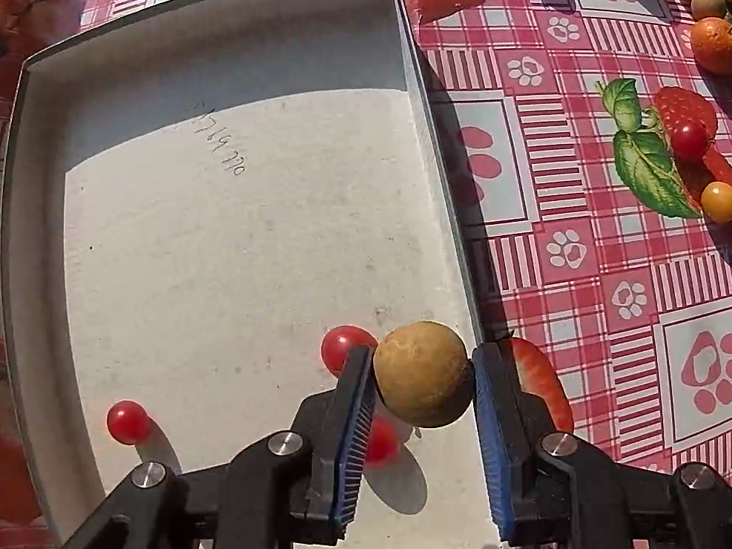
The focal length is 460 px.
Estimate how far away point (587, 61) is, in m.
0.227
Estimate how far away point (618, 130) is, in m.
0.220
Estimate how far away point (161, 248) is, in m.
0.184
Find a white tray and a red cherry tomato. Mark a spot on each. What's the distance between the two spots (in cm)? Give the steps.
White tray: at (179, 272), depth ~ 18.3 cm
Red cherry tomato: at (335, 336), depth ~ 17.0 cm
Gap in the image plane ~ 7.9 cm
Depth gap = 18.3 - 17.0 = 1.3 cm
Straight-line distance = sqrt(gap in the image plane**2 + depth gap**2) = sqrt(7.9**2 + 1.3**2) = 8.0 cm
